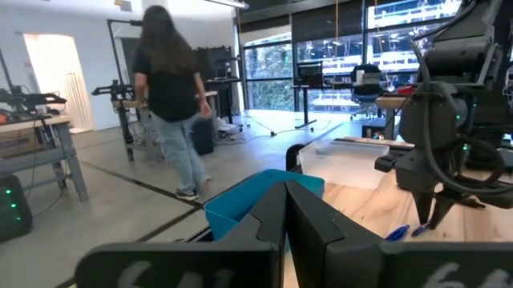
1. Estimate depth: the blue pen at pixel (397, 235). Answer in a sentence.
From where the picture was taken, the blue pen at pixel (397, 235) is about 38.6cm away.
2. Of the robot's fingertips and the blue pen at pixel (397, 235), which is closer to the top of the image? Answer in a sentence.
The robot's fingertips are closer to the top edge than the blue pen at pixel (397, 235).
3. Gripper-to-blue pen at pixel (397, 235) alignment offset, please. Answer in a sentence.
You point straight at the blue pen at pixel (397, 235) after moving 19.7cm right and 20.2cm down.
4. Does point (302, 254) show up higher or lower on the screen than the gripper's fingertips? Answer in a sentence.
Point (302, 254) is lower in the picture.
